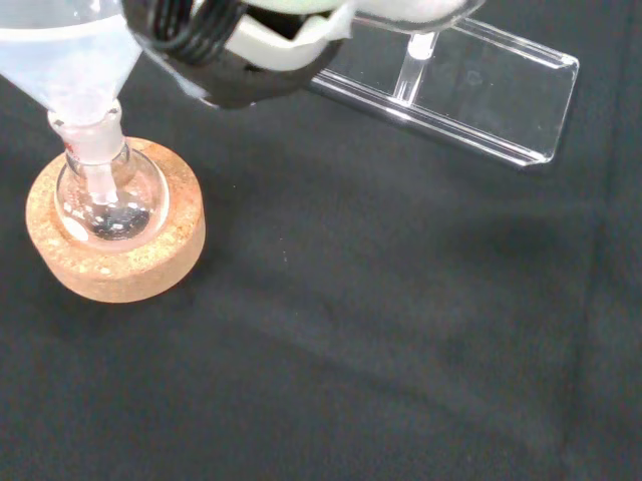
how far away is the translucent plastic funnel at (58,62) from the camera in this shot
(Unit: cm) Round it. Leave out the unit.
18
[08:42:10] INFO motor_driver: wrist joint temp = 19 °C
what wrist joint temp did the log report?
19 °C
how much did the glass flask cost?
i can't tell the flask's price from a photo.
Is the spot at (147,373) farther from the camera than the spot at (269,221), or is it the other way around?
spot at (269,221)
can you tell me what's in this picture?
a small glass flask sits in a cork ring with a translucent funnel in its neck, next to a clear plastic stand on a dark cloth, with part of a gripper at the top.
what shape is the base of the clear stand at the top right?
rectangular with rounded corners
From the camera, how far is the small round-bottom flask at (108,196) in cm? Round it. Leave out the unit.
27
